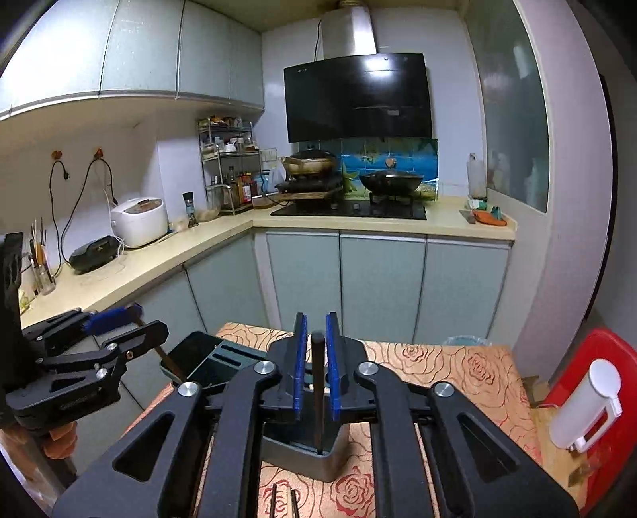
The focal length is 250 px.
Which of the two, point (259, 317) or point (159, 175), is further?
point (259, 317)

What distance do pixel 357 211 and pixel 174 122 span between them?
1.093 m

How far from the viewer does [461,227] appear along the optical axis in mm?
838

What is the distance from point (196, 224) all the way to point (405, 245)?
102.5 cm

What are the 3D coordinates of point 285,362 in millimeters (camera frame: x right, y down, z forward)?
(-11, 36, 82)

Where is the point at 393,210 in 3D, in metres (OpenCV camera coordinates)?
(0.369, -0.242, 1.111)

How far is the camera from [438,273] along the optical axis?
0.931 m

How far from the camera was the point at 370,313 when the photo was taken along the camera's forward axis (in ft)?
3.711

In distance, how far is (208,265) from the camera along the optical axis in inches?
36.26

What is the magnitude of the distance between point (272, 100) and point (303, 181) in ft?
2.562

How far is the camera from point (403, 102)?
1060 millimetres

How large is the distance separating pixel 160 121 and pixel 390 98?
4.028 feet

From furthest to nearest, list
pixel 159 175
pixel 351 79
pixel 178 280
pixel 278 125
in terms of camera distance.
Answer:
pixel 278 125 > pixel 351 79 > pixel 159 175 > pixel 178 280

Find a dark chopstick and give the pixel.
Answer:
(317,395)

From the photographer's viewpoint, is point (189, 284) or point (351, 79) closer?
point (189, 284)

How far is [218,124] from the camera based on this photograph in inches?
46.65

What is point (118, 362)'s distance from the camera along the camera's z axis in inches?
4.02

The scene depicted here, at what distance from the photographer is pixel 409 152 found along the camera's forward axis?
126.4cm
